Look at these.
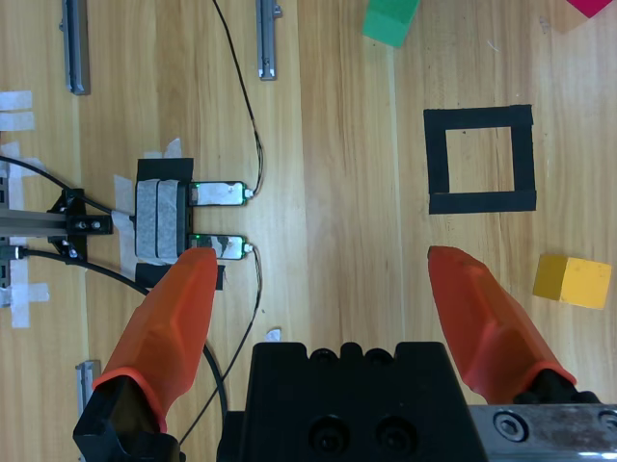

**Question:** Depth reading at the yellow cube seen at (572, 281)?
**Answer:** The distance between the lens and the yellow cube seen at (572, 281) is 32.3 centimetres.

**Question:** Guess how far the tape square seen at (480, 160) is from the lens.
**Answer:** The camera sees the tape square seen at (480, 160) at a depth of 36.3 centimetres.

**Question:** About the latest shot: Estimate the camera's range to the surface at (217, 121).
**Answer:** The distance from the camera to the surface at (217, 121) is 37.1 centimetres.

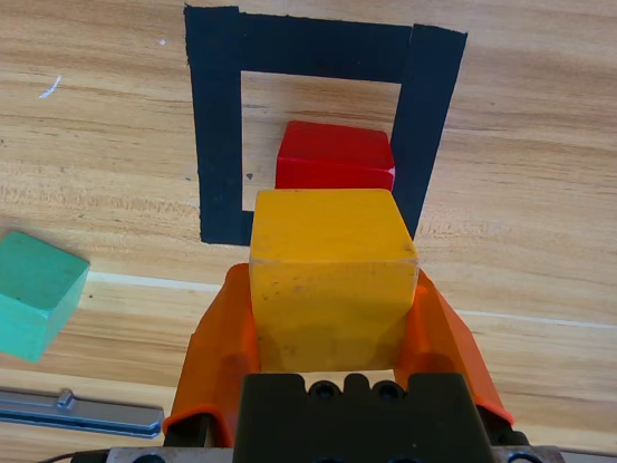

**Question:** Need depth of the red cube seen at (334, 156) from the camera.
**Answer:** Along the camera's viewing axis, the red cube seen at (334, 156) is 15.2 centimetres out.

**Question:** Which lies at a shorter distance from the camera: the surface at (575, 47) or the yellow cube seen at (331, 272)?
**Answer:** The nearer to the camera, of the surface at (575, 47) and the yellow cube seen at (331, 272), is the yellow cube seen at (331, 272).

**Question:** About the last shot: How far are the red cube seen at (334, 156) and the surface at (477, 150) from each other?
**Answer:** distance from the red cube seen at (334, 156) to the surface at (477, 150) is roughly 6.9 centimetres

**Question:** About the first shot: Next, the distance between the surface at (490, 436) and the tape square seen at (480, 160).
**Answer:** distance from the surface at (490, 436) to the tape square seen at (480, 160) is roughly 33.7 centimetres

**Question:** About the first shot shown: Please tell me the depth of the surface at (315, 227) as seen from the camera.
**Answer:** The depth at the surface at (315, 227) is 36.9 centimetres.

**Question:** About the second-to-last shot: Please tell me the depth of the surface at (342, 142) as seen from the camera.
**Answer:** Measured from the camera, the surface at (342, 142) is 36.7 centimetres away.

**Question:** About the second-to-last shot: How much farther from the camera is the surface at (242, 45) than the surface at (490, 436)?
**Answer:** Behind the surface at (490, 436), at a greater camera distance, sits the surface at (242, 45), by 29.7 centimetres.

